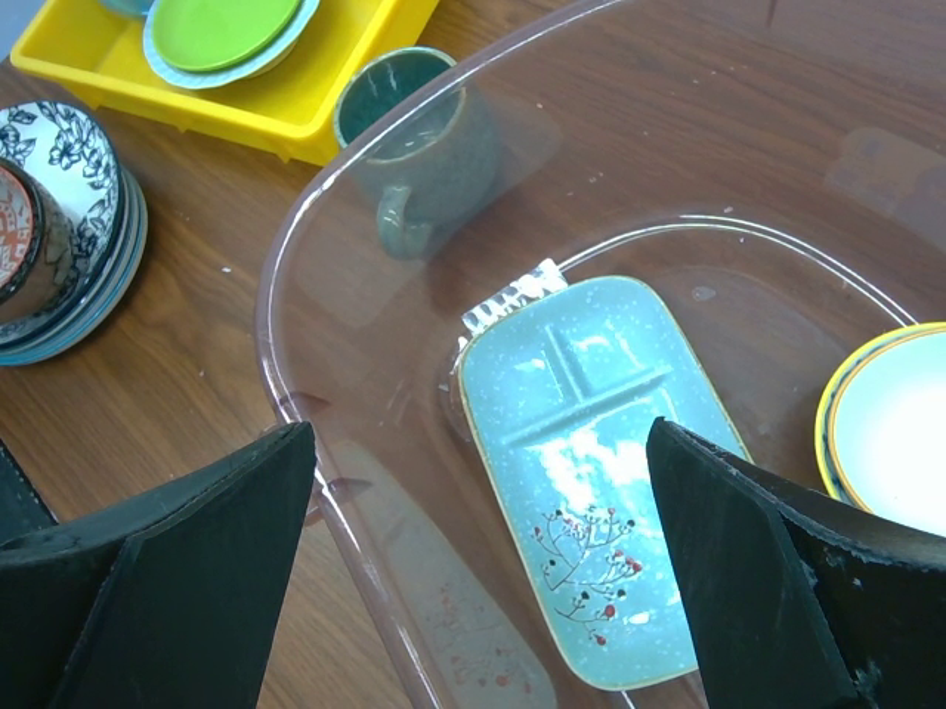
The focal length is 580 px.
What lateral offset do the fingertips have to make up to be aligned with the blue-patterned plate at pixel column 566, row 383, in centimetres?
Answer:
right by 5.2 cm
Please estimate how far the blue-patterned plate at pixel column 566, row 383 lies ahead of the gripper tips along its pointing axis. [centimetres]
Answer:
13.9 cm
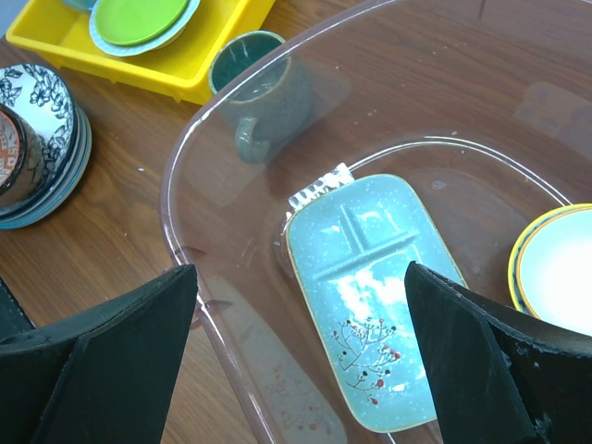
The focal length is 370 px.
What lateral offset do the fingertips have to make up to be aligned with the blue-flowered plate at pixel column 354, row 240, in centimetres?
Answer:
right by 5.2 cm
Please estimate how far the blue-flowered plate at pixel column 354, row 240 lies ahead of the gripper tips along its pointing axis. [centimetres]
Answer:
14.0 cm
